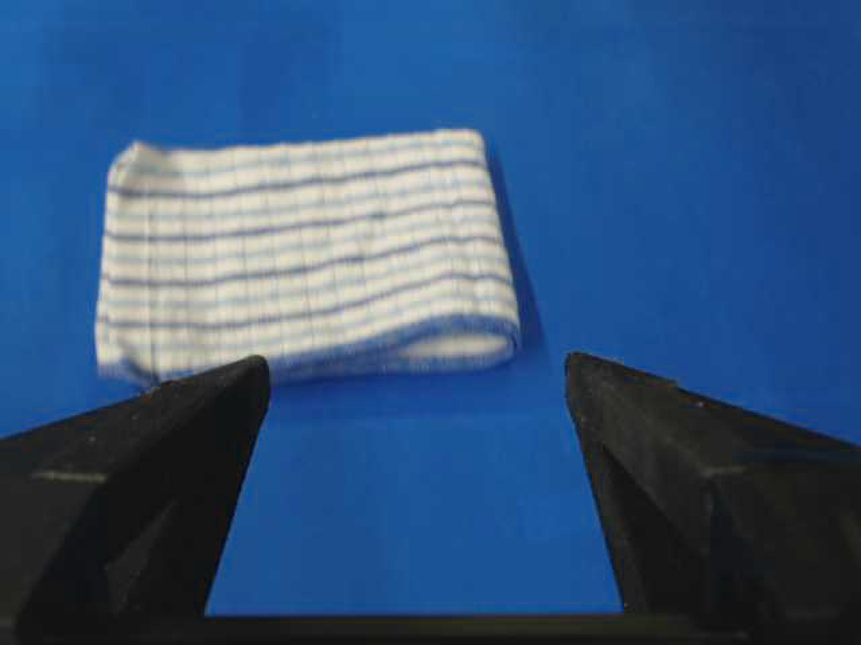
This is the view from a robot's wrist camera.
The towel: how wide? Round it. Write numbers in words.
eighteen centimetres
